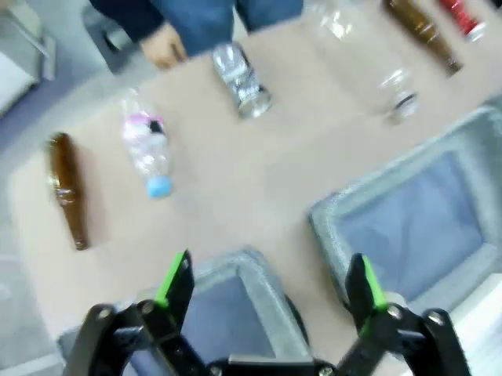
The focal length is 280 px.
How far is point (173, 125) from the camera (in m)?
0.40
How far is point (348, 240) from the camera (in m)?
0.34
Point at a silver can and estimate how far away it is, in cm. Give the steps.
Location: (241, 78)
Edge pixels: (226, 87), (254, 72)
Span in the image = sqrt((254 - 226)**2 + (87 - 72)**2) = 32 px
Physical span ~ 4.5 cm
Depth = focal length * physical span / span in the image = 280 * 4.5 / 32 = 39.4 cm
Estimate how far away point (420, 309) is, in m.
0.29
